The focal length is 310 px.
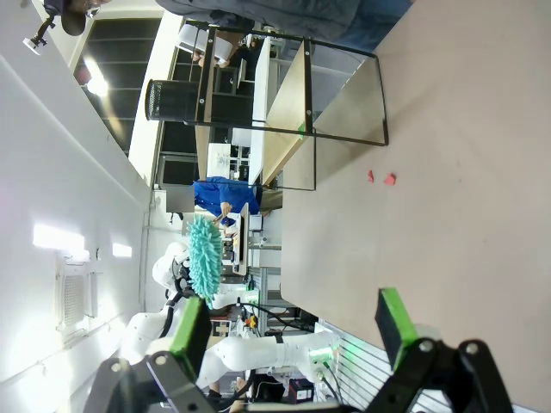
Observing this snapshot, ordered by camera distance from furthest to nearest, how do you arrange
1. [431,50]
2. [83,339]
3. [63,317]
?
[83,339] → [63,317] → [431,50]

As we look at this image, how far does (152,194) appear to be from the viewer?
4.843 meters

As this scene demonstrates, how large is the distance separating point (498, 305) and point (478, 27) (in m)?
0.346

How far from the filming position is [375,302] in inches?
21.60

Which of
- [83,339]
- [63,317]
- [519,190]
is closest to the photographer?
[519,190]

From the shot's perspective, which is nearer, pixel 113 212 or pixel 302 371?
pixel 302 371

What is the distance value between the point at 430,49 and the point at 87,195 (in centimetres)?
332.5

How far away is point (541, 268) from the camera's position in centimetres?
22.0

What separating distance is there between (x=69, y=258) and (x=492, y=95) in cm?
319.2

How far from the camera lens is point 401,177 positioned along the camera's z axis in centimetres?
48.9

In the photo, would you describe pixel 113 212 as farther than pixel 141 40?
No

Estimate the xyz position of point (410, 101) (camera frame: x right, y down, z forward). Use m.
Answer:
(0.225, -0.186, 0.463)

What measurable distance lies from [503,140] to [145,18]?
653.1 cm

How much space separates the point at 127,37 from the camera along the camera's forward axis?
4.813 meters

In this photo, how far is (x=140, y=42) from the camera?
15.954 feet

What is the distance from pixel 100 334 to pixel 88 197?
165.5 centimetres

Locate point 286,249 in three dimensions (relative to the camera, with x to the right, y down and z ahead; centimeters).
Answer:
(4.0, 14.2, 122.1)

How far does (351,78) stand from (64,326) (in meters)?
3.025

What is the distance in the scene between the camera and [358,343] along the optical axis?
0.854m

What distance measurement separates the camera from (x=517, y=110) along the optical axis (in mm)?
250

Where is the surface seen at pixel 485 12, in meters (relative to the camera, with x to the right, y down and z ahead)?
(0.269, -0.258, 0.270)

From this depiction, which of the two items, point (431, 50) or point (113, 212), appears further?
point (113, 212)

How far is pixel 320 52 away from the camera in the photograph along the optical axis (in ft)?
7.163
